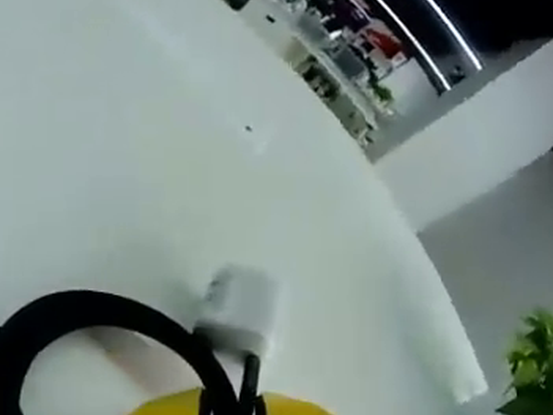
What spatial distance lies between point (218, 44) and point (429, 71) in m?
4.672

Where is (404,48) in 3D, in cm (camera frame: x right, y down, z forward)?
(184.6, -228.8, 414.4)

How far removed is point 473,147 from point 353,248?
8.085 feet

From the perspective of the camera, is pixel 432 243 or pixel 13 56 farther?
pixel 432 243

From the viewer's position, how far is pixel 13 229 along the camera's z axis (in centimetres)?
11.5

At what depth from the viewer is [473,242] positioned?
2.530m

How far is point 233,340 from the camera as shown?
0.138 meters

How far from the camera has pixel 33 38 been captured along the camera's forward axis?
185 millimetres

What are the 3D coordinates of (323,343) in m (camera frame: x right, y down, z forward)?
(0.042, 0.112, 0.263)

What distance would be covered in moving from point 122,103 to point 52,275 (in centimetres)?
15.3

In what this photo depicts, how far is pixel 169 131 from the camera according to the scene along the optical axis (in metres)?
0.254

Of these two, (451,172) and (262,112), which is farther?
(451,172)

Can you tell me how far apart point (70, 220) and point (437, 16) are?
15.341 feet

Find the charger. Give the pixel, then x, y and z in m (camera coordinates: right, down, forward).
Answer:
[241,306], at (-0.015, 0.045, 0.147)

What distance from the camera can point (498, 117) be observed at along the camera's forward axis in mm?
2188

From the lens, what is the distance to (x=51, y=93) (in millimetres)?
174

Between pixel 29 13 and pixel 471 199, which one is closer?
pixel 29 13

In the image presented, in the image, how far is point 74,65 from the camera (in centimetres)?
20.7

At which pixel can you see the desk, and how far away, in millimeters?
(129,139), 212 millimeters
